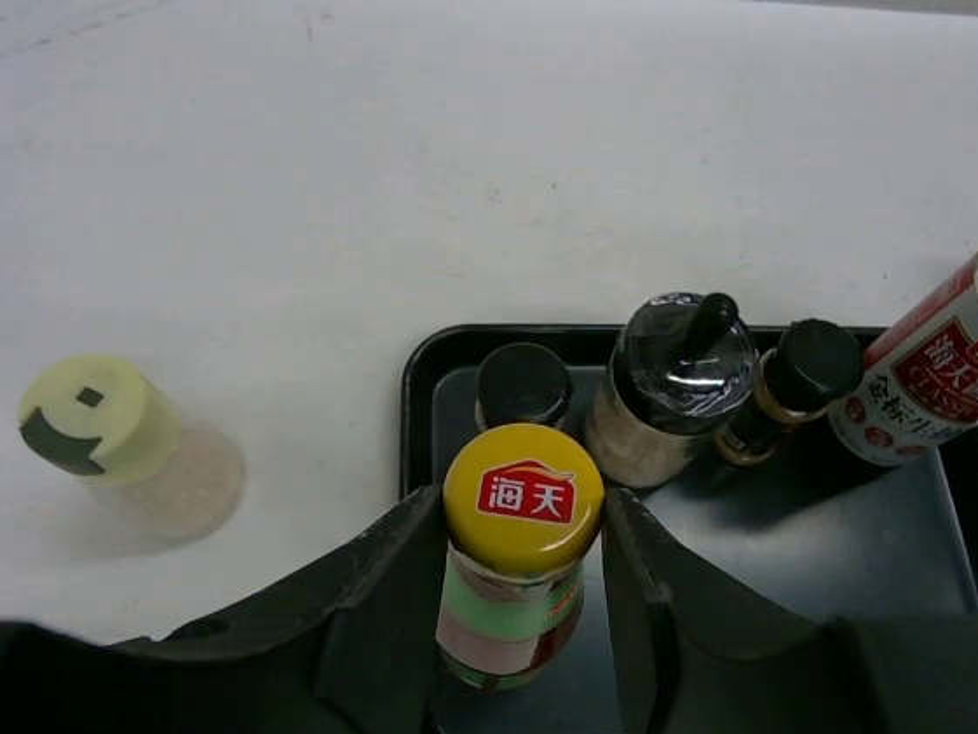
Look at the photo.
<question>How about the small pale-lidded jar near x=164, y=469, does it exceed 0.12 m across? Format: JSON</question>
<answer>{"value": false}</answer>
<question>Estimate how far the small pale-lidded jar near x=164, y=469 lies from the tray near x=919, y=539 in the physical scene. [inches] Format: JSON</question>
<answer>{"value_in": 15.8}</answer>
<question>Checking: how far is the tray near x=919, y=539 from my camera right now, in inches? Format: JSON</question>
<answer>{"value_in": 15.6}</answer>
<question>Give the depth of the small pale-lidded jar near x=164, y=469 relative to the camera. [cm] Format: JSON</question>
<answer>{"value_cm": 29.2}</answer>
